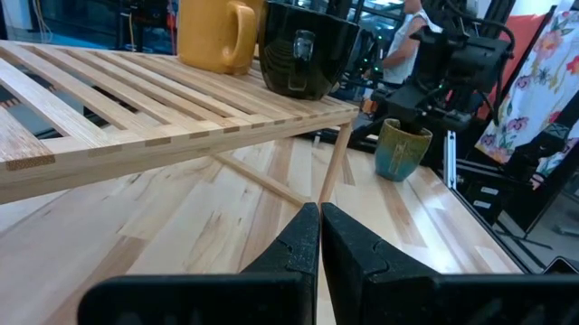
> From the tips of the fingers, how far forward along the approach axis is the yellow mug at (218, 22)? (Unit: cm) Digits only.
28.0
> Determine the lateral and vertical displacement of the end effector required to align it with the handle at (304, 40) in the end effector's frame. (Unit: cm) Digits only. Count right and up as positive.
(0.1, 7.4)
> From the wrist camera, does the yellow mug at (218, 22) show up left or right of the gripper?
left
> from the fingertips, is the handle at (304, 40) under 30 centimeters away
yep
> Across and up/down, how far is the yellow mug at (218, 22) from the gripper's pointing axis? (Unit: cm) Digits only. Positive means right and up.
(-9.7, 9.7)
